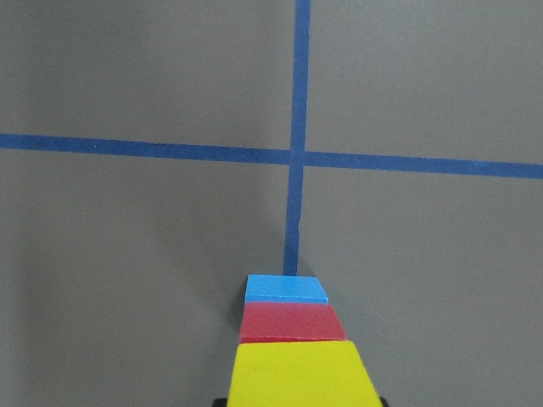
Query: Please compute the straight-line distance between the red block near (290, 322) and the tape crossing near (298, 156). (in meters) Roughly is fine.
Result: 0.12 meters.
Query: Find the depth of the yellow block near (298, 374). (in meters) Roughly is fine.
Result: 0.15 meters.
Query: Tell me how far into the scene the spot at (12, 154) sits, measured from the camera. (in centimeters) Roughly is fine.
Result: 27 centimeters.
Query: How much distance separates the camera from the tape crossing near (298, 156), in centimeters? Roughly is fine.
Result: 27 centimeters.
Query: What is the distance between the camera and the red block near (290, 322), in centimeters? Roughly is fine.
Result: 20 centimeters.
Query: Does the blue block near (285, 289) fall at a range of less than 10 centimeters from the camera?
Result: No.
